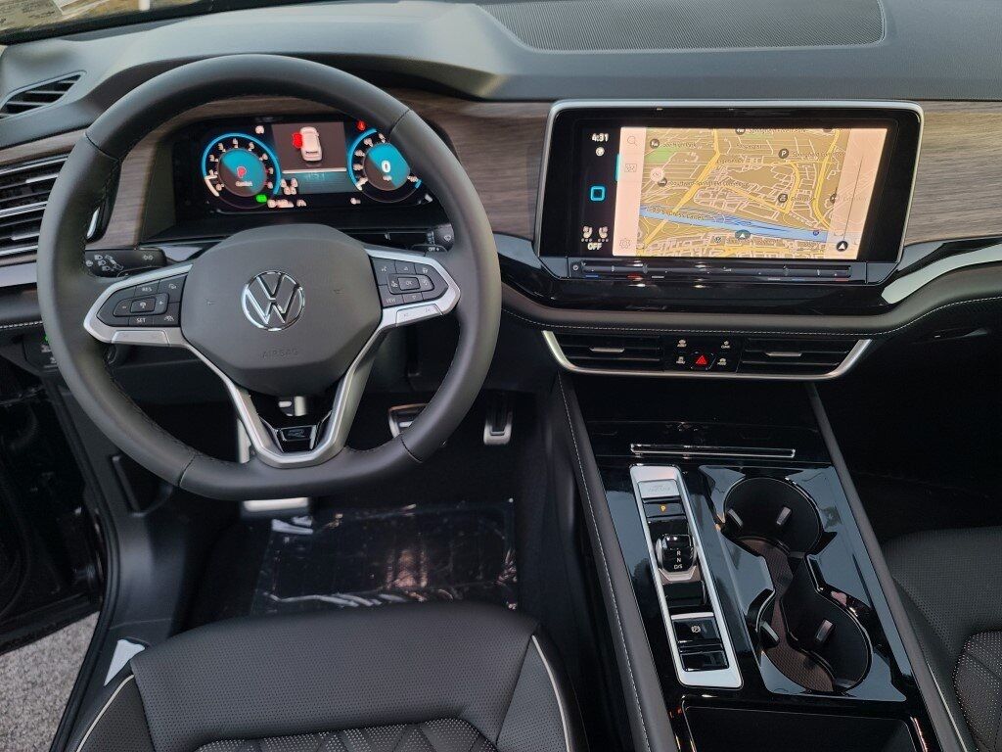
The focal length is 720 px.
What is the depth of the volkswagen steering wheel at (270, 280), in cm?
61.3
